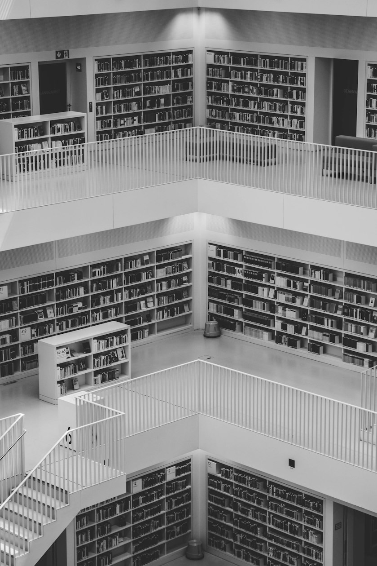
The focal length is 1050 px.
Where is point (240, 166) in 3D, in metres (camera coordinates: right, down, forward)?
(0.87, -1.94, 17.50)

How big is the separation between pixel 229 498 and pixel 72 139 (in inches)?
262

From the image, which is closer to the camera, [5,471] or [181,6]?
[5,471]

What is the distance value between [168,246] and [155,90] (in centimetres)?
316

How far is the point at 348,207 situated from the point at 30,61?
20.8ft

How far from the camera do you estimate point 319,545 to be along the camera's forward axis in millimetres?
15887

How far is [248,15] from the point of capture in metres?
19.7

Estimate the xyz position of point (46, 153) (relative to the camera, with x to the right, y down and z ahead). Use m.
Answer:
(-2.23, -2.02, 16.44)

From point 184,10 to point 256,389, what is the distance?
850cm

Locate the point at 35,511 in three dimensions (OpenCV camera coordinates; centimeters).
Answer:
(-188, 282, 1300)

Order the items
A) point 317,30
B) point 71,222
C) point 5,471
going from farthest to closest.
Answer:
point 317,30 > point 71,222 > point 5,471

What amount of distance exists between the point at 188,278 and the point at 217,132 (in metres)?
3.12

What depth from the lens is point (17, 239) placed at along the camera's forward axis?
49.9 ft

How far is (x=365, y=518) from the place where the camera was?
16517 mm

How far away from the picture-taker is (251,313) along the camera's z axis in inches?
751

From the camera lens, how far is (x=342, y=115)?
62.7 ft

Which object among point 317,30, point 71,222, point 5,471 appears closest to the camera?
point 5,471

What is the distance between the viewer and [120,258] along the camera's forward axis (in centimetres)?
1847

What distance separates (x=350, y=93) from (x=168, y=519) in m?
8.13

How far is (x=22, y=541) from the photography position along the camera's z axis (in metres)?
12.7

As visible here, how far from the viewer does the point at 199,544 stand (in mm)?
17117

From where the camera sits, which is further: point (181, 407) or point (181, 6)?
point (181, 6)

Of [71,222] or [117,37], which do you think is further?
[117,37]
